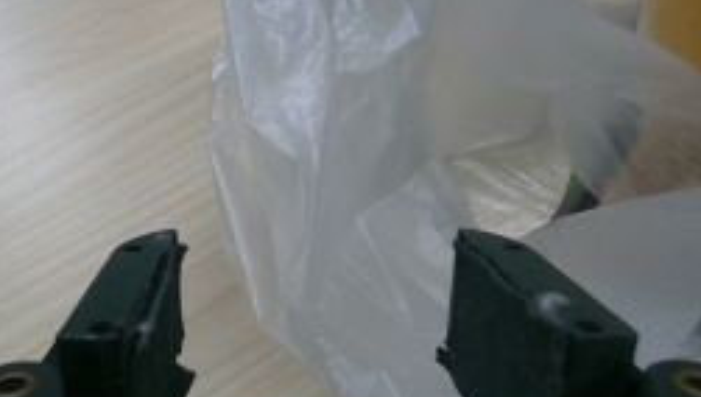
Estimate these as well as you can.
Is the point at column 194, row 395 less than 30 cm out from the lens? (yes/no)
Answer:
Yes
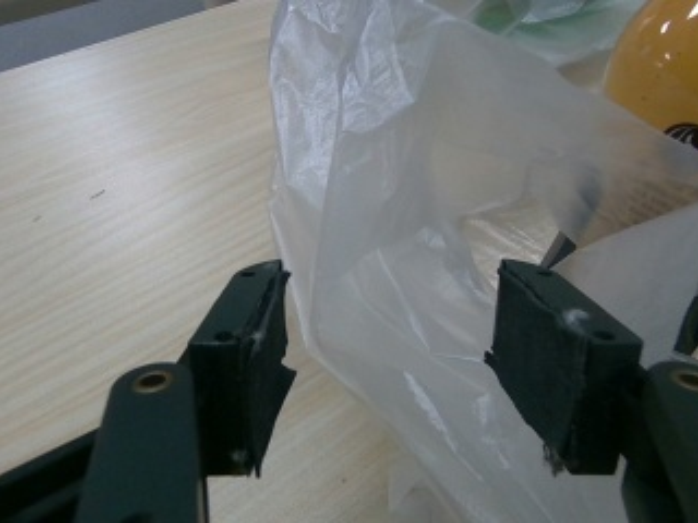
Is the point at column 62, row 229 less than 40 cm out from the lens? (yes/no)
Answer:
Yes
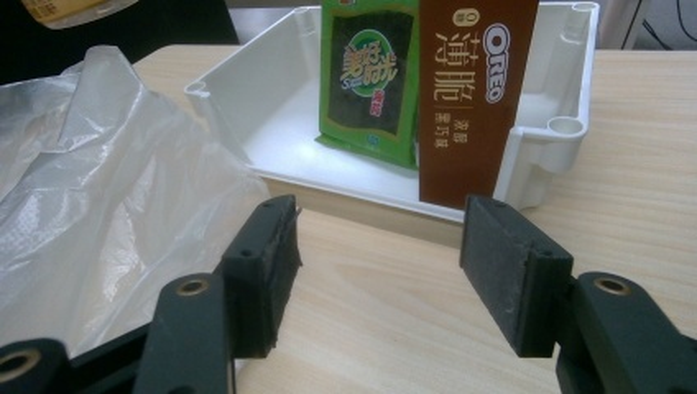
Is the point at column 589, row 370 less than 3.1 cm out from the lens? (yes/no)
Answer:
No
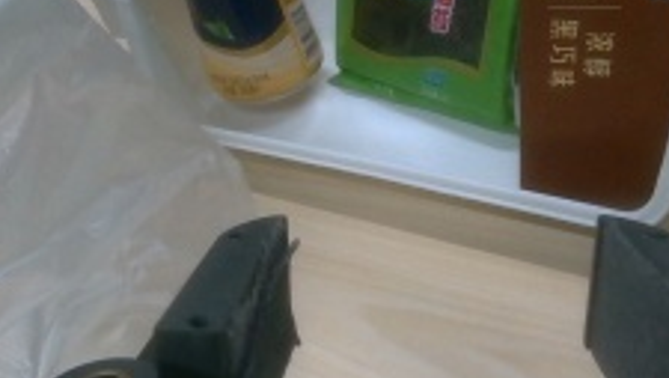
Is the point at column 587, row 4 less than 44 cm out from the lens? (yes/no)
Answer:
Yes
